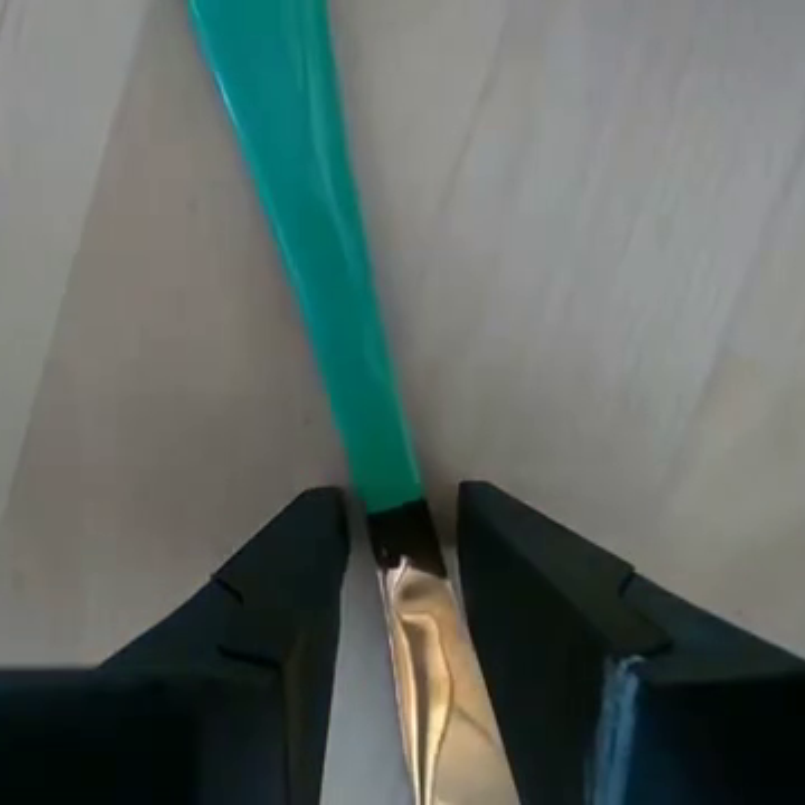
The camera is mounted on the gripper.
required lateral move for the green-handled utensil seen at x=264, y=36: left
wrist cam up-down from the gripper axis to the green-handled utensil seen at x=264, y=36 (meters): up 0.066
